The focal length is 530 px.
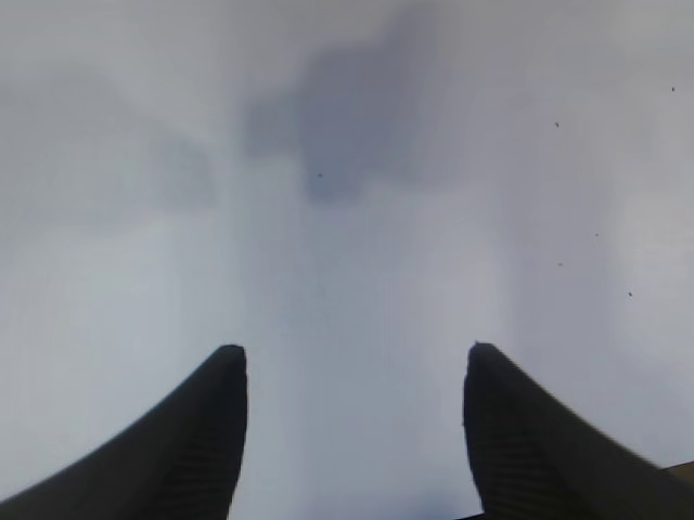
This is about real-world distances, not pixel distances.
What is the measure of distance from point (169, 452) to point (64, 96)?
0.576 feet

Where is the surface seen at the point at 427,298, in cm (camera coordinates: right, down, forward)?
(3.8, 2.7, 25.1)

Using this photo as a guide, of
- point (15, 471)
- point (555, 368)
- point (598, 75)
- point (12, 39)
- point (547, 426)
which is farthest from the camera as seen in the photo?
point (555, 368)

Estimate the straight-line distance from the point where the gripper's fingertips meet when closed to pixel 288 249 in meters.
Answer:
0.120

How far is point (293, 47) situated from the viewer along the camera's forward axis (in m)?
0.221

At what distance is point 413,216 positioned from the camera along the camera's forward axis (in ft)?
0.799

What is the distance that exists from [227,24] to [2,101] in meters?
0.089

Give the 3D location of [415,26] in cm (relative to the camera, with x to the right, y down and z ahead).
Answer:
(2.9, -9.3, 23.0)

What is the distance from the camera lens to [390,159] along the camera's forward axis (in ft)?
0.778

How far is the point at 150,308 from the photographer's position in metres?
0.225

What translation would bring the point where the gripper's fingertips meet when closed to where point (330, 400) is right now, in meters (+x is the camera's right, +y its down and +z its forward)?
(-0.010, 0.042, 0.129)

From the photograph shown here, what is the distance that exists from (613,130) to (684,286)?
95mm

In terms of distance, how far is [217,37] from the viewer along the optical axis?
8.42 inches

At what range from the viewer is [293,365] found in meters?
0.243

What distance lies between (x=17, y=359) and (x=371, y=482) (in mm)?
166

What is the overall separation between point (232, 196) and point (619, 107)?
187 mm

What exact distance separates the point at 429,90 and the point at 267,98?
0.234 ft

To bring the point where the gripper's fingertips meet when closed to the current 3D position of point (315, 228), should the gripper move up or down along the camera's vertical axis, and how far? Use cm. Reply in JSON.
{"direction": "up", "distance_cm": 3.8}

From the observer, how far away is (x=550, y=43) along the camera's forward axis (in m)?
0.244

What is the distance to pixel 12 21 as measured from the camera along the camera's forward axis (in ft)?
0.649

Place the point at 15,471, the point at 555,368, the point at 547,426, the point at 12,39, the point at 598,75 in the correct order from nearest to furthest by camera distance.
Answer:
the point at 547,426 → the point at 12,39 → the point at 15,471 → the point at 598,75 → the point at 555,368

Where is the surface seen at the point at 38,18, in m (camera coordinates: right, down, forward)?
(-0.115, -0.083, 0.200)

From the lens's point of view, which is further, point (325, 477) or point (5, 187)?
point (325, 477)

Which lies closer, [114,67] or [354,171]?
[114,67]

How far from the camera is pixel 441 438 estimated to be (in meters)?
0.265

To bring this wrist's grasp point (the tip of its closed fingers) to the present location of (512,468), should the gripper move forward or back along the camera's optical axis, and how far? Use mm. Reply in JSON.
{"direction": "back", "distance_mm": 30}

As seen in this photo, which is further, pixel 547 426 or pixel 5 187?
pixel 5 187
